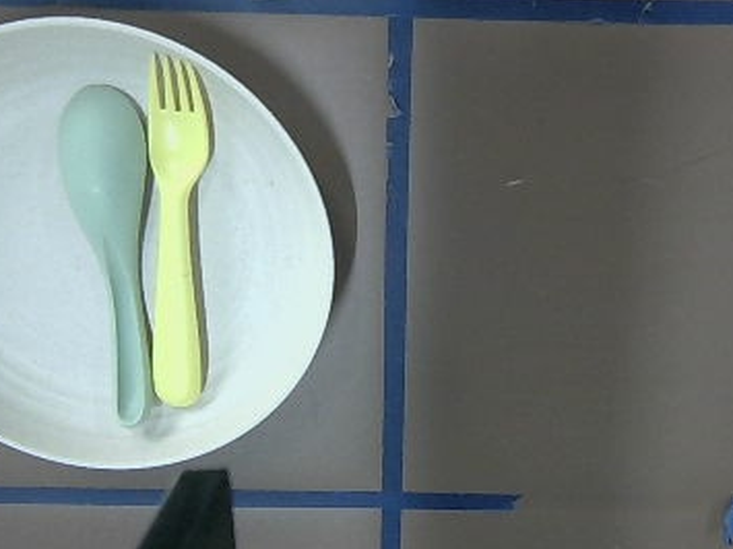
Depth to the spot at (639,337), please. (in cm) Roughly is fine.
44 cm, roughly.
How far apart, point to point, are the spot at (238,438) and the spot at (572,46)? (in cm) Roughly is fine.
Just about 24 cm.
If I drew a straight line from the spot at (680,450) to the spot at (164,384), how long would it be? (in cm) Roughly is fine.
Estimated: 24 cm.
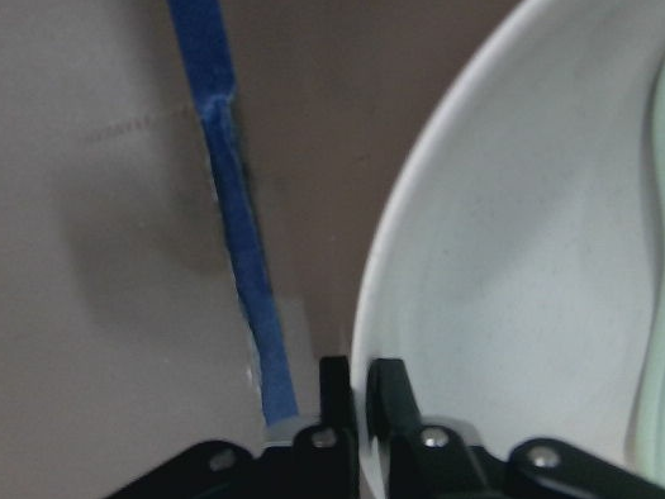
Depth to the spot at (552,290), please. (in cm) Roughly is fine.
16 cm, roughly.
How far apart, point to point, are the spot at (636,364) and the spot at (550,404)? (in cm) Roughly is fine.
Just about 3 cm.
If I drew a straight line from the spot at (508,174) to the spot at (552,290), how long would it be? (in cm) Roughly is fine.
Estimated: 4 cm.
